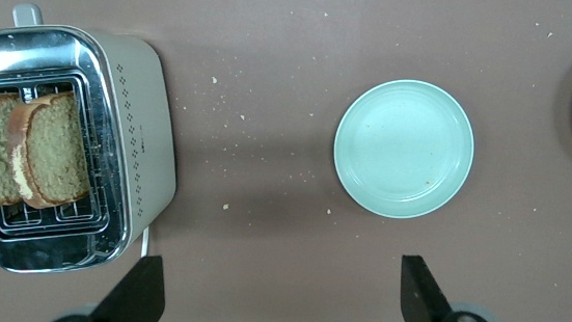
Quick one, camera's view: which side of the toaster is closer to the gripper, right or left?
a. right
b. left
a.
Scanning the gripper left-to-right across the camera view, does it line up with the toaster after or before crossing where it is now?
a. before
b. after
a.
